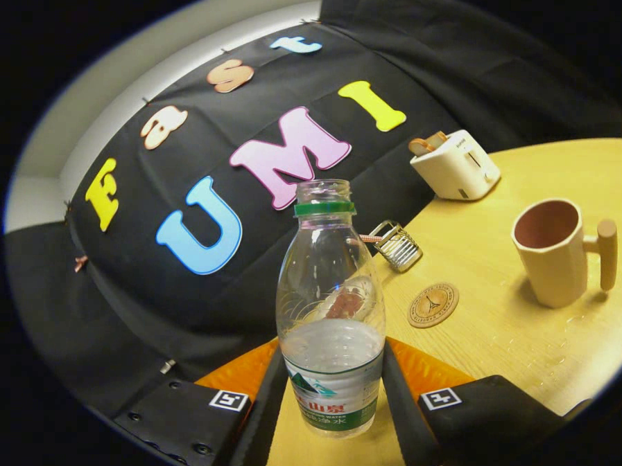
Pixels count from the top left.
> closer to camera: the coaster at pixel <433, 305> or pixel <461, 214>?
The coaster at pixel <433, 305>
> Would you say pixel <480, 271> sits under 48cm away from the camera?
Yes
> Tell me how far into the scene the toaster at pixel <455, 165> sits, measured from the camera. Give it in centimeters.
40.2cm
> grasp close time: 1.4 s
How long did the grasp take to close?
The grasp took 1.4 s to close.
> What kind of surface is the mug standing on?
A light yellowish wooden tabletop
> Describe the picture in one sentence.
A gripper holds an open clear plastic bottle above a table with a mug, a toy toaster and a coaster, in front of black cloth with colourful letters on it.
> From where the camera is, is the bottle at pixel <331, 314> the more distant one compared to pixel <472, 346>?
No
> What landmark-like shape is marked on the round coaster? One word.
Tower
